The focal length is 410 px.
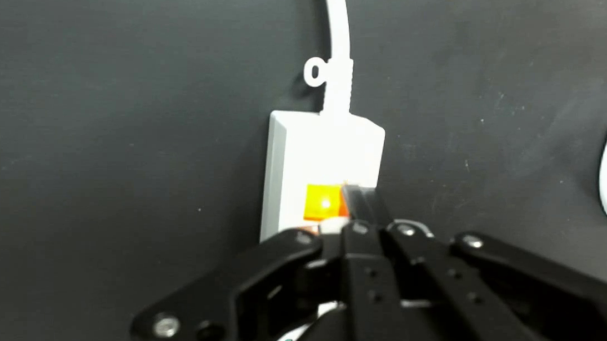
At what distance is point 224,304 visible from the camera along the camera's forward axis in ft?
0.301

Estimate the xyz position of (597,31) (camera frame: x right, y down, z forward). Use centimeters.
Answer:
(18.6, -8.9, 26.6)

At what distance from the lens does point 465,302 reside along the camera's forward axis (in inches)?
3.53

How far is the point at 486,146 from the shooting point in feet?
0.883

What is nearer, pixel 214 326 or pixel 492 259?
pixel 214 326

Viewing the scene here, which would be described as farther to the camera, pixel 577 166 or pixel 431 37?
pixel 577 166

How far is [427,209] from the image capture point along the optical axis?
0.889 ft

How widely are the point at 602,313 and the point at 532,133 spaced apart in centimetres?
20.7

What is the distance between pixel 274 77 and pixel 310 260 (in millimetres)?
122

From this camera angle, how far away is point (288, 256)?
0.366 feet

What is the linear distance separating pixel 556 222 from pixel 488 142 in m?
0.098

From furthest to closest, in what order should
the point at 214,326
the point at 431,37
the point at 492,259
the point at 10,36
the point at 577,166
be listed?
the point at 577,166, the point at 431,37, the point at 10,36, the point at 492,259, the point at 214,326

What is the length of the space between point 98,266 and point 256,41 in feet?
0.477

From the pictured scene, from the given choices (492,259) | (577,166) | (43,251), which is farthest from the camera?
(577,166)

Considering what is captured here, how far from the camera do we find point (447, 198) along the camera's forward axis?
10.75 inches

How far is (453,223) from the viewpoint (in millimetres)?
281

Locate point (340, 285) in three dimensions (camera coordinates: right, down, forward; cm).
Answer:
(1.1, 3.4, 12.0)

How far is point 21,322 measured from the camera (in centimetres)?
21.2

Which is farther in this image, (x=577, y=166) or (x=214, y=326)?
(x=577, y=166)

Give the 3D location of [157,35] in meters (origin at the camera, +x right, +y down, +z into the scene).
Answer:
(-0.069, -0.064, 0.189)

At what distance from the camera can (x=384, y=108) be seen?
238 mm

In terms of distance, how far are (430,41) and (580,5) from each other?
0.104m

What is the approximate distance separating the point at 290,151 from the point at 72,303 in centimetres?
14.7
